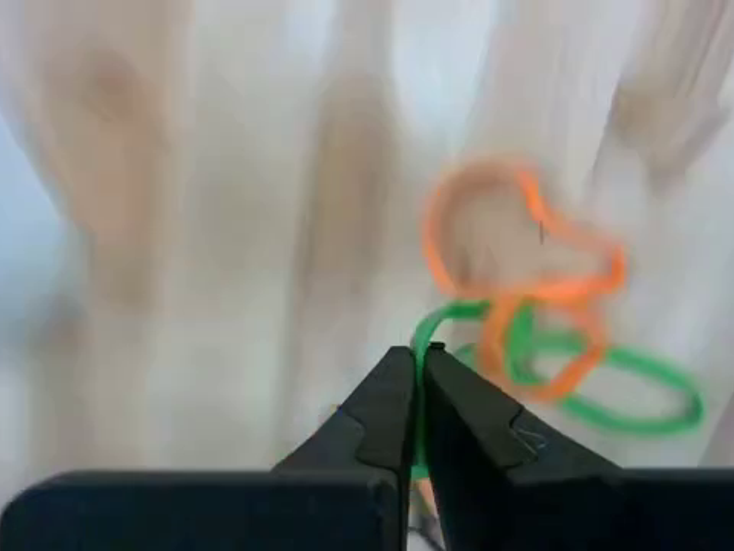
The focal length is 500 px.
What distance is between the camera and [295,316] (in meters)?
0.168

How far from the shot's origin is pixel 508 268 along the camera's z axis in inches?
6.56

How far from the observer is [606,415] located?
184 millimetres

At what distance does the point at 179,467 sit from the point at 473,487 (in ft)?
0.489

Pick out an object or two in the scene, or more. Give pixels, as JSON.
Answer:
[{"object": "orange band", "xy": [522, 253]}, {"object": "green band", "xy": [612, 383]}]

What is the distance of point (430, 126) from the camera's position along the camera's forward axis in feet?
0.502

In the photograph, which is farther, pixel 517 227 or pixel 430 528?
pixel 430 528

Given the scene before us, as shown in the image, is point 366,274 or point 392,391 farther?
point 366,274

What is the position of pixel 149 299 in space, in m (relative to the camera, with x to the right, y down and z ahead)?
(-0.072, 0.008, 0.164)

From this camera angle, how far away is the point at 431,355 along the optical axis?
0.327ft

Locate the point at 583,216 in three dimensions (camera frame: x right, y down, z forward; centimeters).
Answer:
(7.1, -1.9, 16.3)

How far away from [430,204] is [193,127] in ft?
0.252

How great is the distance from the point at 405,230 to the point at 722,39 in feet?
0.369

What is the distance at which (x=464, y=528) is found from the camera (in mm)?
72

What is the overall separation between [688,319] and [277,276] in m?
0.146

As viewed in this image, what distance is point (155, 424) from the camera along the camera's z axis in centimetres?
17.7

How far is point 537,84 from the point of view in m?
0.151

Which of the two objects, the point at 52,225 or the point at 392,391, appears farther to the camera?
the point at 52,225
